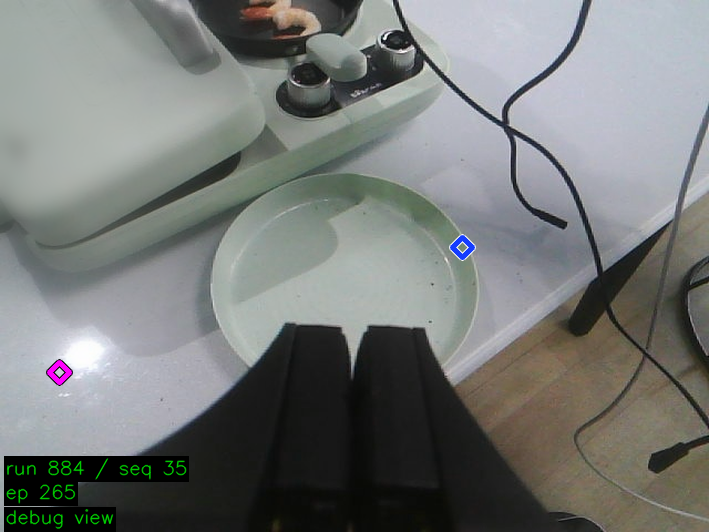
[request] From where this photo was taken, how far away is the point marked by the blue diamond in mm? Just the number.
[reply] 400
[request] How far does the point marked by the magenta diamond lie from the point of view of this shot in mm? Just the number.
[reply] 348
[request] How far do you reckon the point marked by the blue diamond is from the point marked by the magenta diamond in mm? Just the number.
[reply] 283
